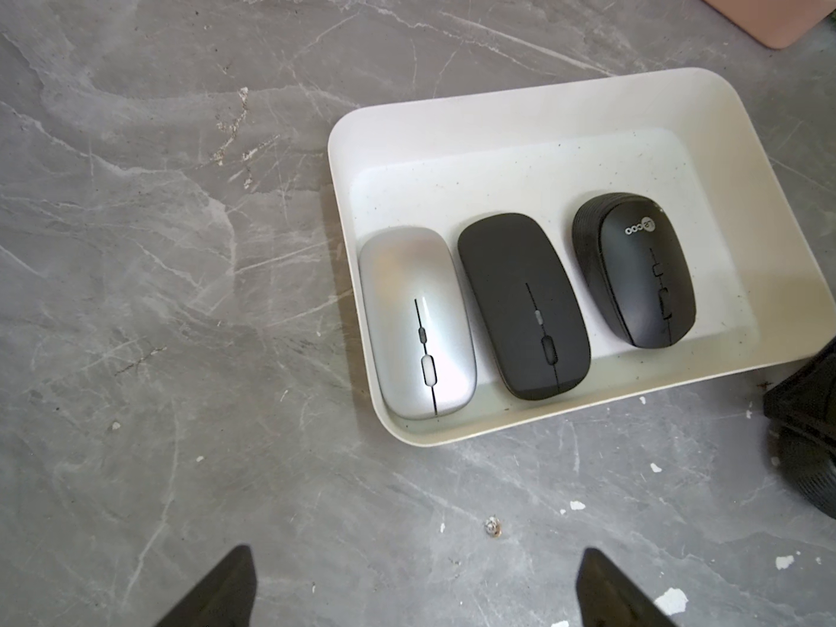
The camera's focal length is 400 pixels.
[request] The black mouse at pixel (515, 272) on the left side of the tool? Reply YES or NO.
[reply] NO.
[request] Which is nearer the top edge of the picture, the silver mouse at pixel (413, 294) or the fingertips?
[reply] The silver mouse at pixel (413, 294).
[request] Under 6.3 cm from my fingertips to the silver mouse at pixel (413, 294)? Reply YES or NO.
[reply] NO.
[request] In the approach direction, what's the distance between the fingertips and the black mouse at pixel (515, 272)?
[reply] Approximately 0.167 m.
